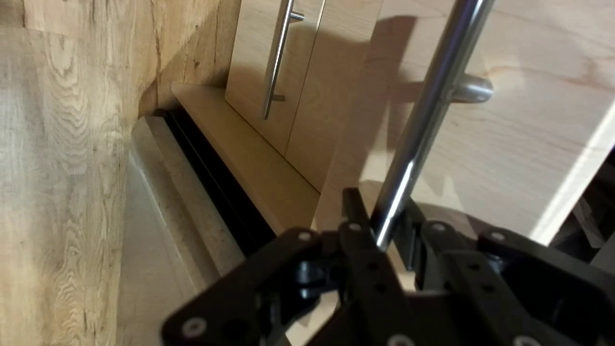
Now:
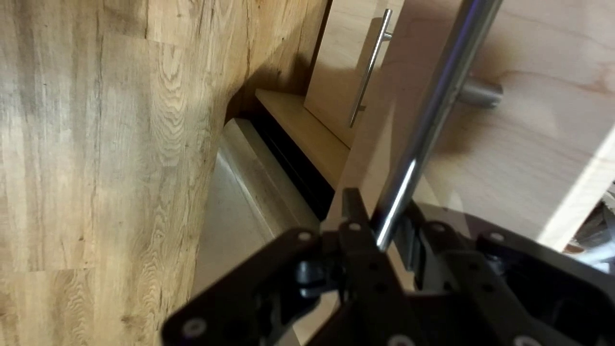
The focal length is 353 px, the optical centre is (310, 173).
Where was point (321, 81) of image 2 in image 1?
[240, 71]
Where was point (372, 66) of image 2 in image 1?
[281, 50]
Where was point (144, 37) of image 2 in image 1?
[22, 26]
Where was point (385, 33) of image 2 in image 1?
[292, 13]
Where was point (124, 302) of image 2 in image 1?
[39, 331]
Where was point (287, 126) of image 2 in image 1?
[200, 121]
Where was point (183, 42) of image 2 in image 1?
[74, 30]
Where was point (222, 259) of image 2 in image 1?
[141, 274]
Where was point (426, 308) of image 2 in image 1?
on the gripper
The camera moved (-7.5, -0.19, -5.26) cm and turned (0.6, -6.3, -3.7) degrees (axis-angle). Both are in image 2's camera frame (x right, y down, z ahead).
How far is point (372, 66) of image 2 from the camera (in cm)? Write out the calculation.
In image 1: (281, 50)
Lens distortion: small
With the camera's turn undone = (281, 50) rotated by (-0.6, 6.3, 3.7) degrees = (328, 54)
Parallax in x = 328 − 372 = -44 px
Pixels from centre = 328 − 310 = 18 px
Depth = (focal length × move right − pixels from centre × move ahead) ÷ parallax = (353 × (-7.5) − 18 × (-5.26)) ÷ (-44) = (-2647.5 − (-94.68)) ÷ (-44) = -2552.82 ÷ (-44) = 58.0 cm
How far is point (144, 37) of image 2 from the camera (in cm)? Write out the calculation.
In image 1: (22, 26)
Lens distortion: small
With the camera's turn undone = (22, 26) rotated by (-0.6, 6.3, 3.7) degrees = (91, 26)
Parallax in x = 91 − 144 = -53 px
Pixels from centre = 91 − 310 = -219 px
Depth = (focal length × move right − pixels from centre × move ahead) ÷ parallax = (353 × (-7.5) − (-219) × (-5.26)) ÷ (-53) = (-2647.5 − 1151.94) ÷ (-53) = -3799.44 ÷ (-53) = 71.7 cm
